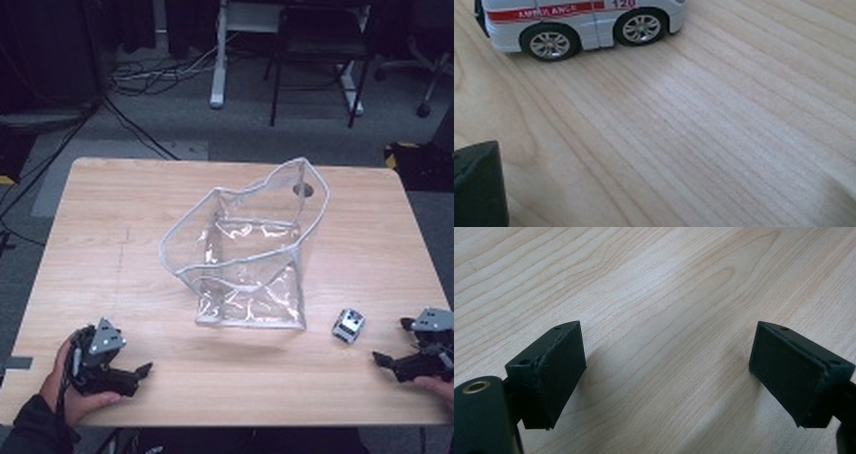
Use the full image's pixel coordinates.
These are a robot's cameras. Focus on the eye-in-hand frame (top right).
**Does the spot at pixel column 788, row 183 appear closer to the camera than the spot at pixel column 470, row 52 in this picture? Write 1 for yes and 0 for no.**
1

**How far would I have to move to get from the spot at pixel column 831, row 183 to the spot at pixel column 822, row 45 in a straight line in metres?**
0.048 m

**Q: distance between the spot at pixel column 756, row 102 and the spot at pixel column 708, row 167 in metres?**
0.026 m

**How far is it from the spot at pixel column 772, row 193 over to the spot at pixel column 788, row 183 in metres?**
0.005 m

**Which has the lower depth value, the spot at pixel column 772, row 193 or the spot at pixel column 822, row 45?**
the spot at pixel column 772, row 193

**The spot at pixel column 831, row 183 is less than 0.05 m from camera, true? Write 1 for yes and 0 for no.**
0

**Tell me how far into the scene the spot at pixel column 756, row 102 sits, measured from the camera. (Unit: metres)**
0.114 m

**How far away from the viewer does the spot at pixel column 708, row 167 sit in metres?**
0.104 m

